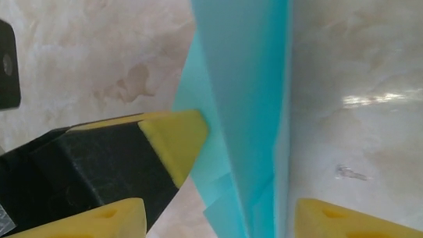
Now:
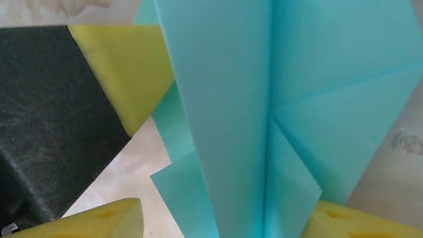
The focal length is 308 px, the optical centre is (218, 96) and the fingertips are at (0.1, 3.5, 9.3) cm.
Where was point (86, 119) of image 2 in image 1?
[150, 180]
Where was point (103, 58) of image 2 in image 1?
[159, 139]
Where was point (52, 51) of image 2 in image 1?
[129, 139]
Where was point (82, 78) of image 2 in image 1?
[146, 153]
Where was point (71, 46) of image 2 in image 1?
[140, 135]
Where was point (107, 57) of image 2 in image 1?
[161, 138]
